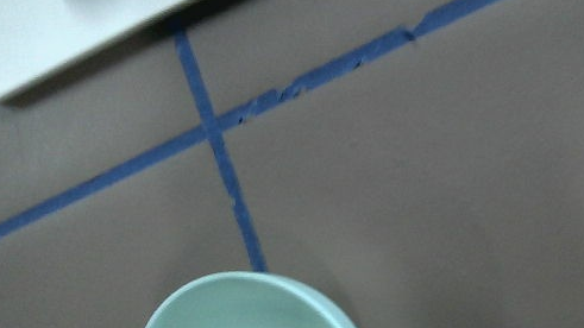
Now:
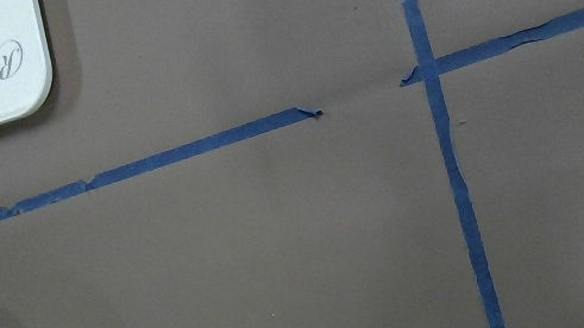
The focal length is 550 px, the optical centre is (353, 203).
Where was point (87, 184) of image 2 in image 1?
[411, 31]
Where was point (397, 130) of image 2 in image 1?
out of view
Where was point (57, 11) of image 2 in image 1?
out of view
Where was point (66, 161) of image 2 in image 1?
[374, 2]
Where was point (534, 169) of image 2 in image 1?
out of view
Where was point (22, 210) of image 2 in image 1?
[304, 89]
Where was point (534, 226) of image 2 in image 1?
out of view
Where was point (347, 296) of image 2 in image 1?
out of view
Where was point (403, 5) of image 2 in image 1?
out of view
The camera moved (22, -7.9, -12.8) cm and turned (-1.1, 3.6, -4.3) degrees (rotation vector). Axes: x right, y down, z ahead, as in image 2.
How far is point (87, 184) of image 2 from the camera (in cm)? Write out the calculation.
Same point in image 1: (411, 31)
Lens distortion: small
With the camera's turn undone = (411, 31) rotated by (1.1, -3.6, 4.3) degrees = (390, 24)
Parallax in x = 390 − 87 = 303 px
Pixels from centre = 390 − 353 = 37 px
Depth = (focal length × move right − pixels from centre × move ahead) ÷ parallax = (550 × 22 − 37 × (-12.8)) ÷ 303 = (12100 − (-473.6)) ÷ 303 = 12573.6 ÷ 303 = 41.5 cm
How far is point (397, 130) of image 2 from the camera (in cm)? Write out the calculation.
Same point in image 1: out of view, so can't triangulate
Depth ≈ 35.0 cm
